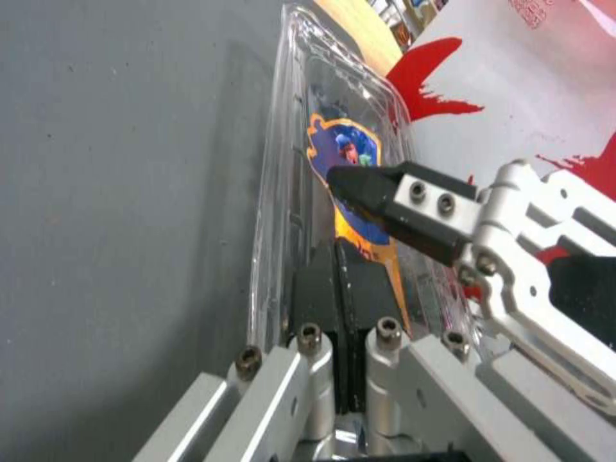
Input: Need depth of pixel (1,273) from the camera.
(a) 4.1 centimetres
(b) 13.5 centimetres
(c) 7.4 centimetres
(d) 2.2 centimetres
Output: (c)
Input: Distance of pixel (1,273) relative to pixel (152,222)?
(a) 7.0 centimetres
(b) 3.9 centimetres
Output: (b)
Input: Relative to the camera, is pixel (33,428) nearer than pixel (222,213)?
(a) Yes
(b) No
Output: (a)
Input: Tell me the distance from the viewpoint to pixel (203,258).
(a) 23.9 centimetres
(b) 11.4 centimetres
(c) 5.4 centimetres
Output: (b)
